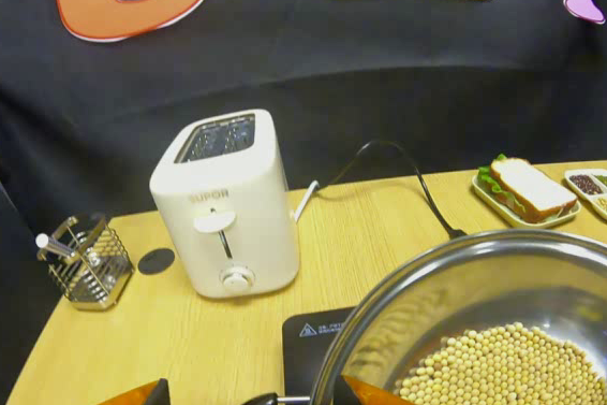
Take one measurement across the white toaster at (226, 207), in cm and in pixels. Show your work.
Physical size ≈ 11.2 cm
Opposite edges: (163, 221), (287, 195)
Apparent size = sqrt((287 - 163)^2 + (221 - 195)^2) = 127 px
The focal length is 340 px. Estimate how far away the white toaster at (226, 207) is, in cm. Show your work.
Distance from the camera = focal length * physical size / apparent size = 340 * 11.2 / 127 = 30.0 cm
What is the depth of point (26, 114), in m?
0.466
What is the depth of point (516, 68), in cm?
42.7
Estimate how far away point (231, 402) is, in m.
0.256
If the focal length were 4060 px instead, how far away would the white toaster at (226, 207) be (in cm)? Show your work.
Distance from the camera = focal length * physical size / apparent size = 4060 * 11.2 / 127 = 358.0 cm
